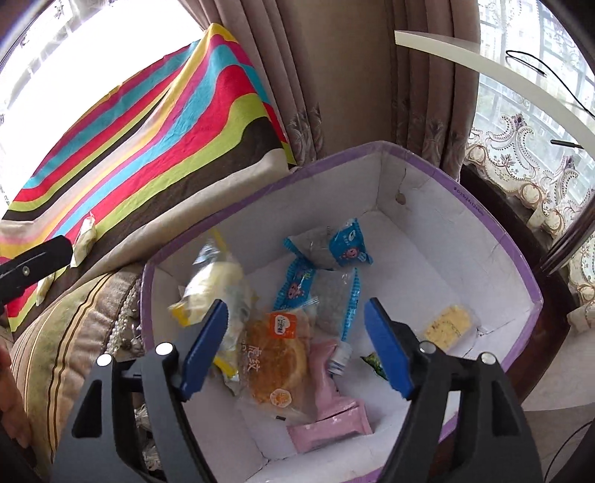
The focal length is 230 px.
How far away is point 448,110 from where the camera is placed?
43.5 cm

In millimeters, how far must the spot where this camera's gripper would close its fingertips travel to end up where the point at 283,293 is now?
127

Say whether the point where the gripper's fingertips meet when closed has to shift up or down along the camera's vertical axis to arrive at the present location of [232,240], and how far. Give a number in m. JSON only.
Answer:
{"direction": "up", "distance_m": 0.041}

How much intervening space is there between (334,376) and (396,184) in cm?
23.3

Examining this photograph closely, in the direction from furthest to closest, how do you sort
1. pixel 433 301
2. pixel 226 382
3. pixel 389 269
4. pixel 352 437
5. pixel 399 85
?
pixel 399 85 → pixel 389 269 → pixel 433 301 → pixel 226 382 → pixel 352 437

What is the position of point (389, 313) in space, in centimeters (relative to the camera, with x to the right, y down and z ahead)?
(10.4, 7.7, 23.6)

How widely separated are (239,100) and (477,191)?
1.034 meters

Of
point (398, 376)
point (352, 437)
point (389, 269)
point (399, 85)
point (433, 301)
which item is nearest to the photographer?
point (398, 376)

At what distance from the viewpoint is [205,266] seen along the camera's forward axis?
19.7 centimetres

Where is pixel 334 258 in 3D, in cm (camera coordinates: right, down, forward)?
(4.1, 1.5, 24.9)

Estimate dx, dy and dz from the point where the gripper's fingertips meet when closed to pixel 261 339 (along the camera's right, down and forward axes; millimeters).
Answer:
(-34, 52, 70)

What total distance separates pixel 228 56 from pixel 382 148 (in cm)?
24.5

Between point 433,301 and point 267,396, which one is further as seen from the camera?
point 433,301

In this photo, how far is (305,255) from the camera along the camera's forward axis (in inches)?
10.14

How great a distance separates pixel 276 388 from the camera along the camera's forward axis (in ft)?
0.581

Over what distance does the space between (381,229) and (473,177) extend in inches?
33.78

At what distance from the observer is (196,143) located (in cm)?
26.1

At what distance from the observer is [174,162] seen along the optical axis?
25.5 cm

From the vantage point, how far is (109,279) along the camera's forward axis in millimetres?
180

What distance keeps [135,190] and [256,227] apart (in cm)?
18.1

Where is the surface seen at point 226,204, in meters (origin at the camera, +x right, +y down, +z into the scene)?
(-0.065, -0.038, 0.202)

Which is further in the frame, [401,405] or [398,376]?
[401,405]

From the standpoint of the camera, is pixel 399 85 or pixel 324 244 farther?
pixel 399 85

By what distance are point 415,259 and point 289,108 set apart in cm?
49.1

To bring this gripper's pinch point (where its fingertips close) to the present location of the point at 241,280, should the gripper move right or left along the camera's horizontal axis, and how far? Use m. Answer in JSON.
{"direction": "left", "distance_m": 0.053}

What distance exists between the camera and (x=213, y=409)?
17.3cm

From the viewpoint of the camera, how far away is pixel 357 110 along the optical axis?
64.1cm
